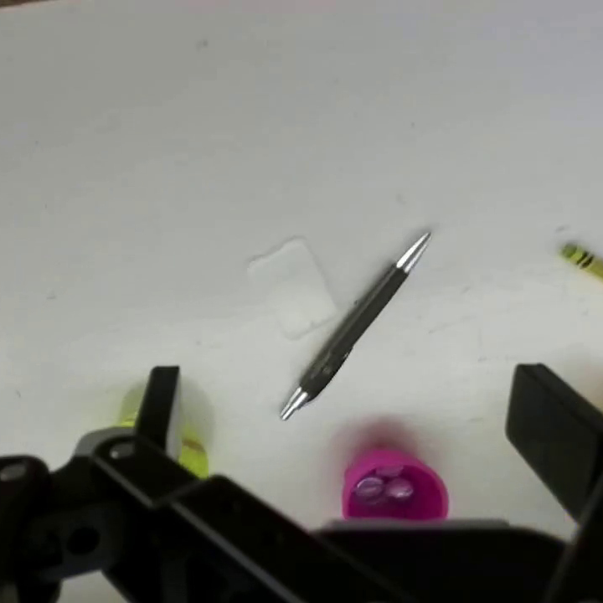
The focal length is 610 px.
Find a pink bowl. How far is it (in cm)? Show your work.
Position in the image: (424, 507)
Opposite edges: (344, 482), (445, 486)
Span in pixels = sqrt((445 - 344)^2 + (486 - 482)^2) = 101 px
Real span ≈ 5.5 cm
Distance from the camera = focal length * real span / span in pixels = 610 * 5.5 / 101 = 33.2 cm
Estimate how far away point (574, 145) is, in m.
0.327
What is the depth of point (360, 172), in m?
0.334
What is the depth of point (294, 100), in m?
0.326
